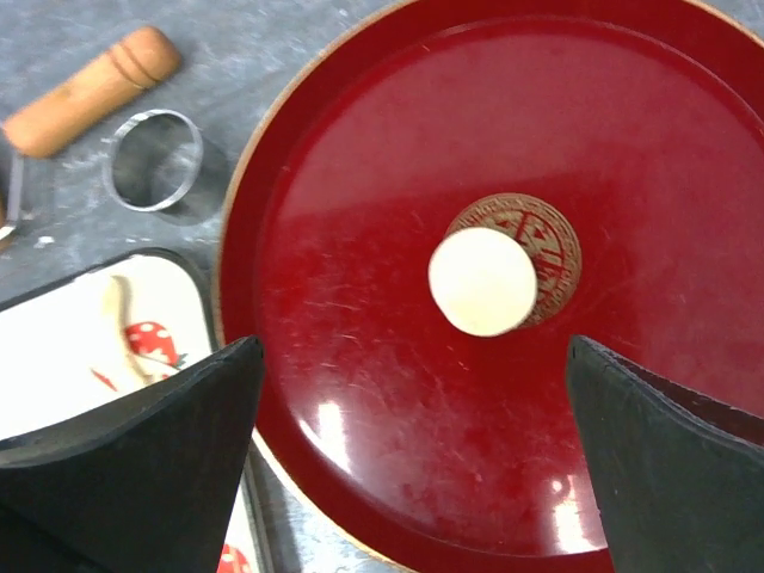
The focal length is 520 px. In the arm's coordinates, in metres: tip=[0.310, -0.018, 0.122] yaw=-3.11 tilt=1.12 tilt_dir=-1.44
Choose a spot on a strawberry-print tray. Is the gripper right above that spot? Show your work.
Strawberry-print tray: pixel (17, 373)
Spot straight below the gripper: (460, 372)
Offset right in the picture ≈ -0.271 m
Offset up in the picture ≈ 0.003 m
Picture right, in the arm's axes = (cos(yaw), sin(yaw)) = (cos(-3.11), sin(-3.11)) = (-1.000, -0.032)
Picture up, in the arm's axes = (-sin(yaw), cos(yaw)) = (0.032, -1.000)
Move = offset right * picture right + offset up * picture up = -0.271 * (-1.000, -0.032) + 0.003 * (0.032, -1.000) = (0.271, 0.006) m
Target = tip + move = (0.310, -0.018) + (0.271, 0.006) = (0.581, -0.012) m
Distance to move = sqrt(0.271^2 + 0.006^2) = 0.271 m
Lined up (within 0.02 m)? 0.271 >= 0.02, so no
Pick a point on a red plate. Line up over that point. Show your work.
Red plate: pixel (601, 125)
Spot straight below the gripper: (460, 372)
Offset right in the picture ≈ 0.076 m
Offset up in the picture ≈ 0.126 m
Picture right, in the arm's axes = (cos(yaw), sin(yaw)) = (cos(-3.11), sin(-3.11)) = (-1.000, -0.032)
Picture up, in the arm's axes = (-sin(yaw), cos(yaw)) = (0.032, -1.000)
Move = offset right * picture right + offset up * picture up = 0.076 * (-1.000, -0.032) + 0.126 * (0.032, -1.000) = (-0.072, -0.128) m
Target = tip + move = (0.310, -0.018) + (-0.072, -0.128) = (0.238, -0.146) m
Distance to move = sqrt((-0.072)^2 + (-0.128)^2) = 0.147 m
Lined up before moving (within 0.02 m)? 0.147 >= 0.02, so no
